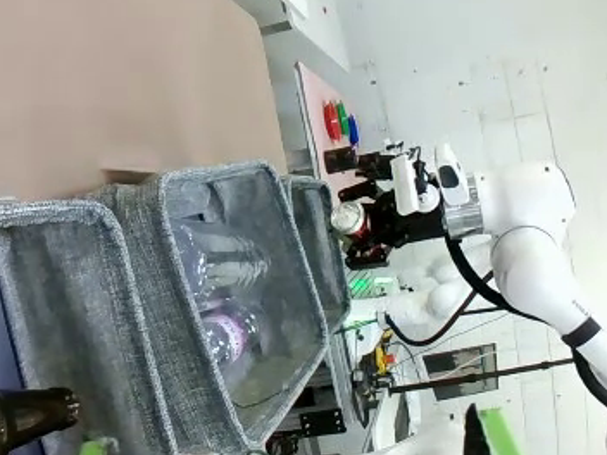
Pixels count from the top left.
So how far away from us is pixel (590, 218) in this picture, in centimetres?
About 344.6 cm.
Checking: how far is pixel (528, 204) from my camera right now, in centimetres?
The camera is 80.2 cm from pixel (528, 204).
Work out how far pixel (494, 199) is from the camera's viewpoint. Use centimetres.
Somewhere near 81.5 cm.
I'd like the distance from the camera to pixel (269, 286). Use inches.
Looks like 27.8 in.
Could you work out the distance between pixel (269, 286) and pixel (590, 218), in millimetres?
Estimated: 3248 mm.
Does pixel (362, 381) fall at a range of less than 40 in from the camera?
No
